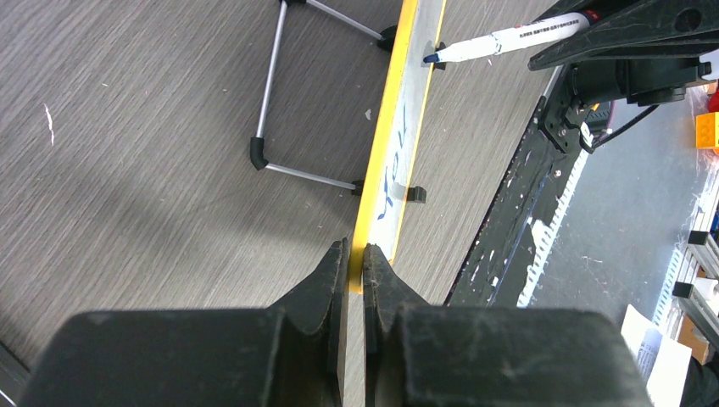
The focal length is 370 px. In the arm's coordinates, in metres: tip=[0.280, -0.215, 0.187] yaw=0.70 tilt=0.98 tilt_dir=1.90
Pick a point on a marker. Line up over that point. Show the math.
Marker: at (555, 29)
Spot straight below the gripper: (254, 229)
Error right in the image ≈ 0.089 m
Error up in the image ≈ 0.100 m
Image right, in the arm's axes = (cos(yaw), sin(yaw)) = (cos(0.70), sin(0.70)) = (0.765, 0.644)
Image up, in the arm's axes = (-sin(yaw), cos(yaw)) = (-0.644, 0.765)
Move = error right × image right + error up × image up = 0.089 × (0.765, 0.644) + 0.100 × (-0.644, 0.765) = (0.004, 0.134) m
New position = tip + move = (0.280, -0.215) + (0.004, 0.134) = (0.284, -0.081) m
Length of the move = √(0.004² + 0.134²) = 0.134 m
Already lined up (within 0.02 m)? 0.134 ≥ 0.02, so no
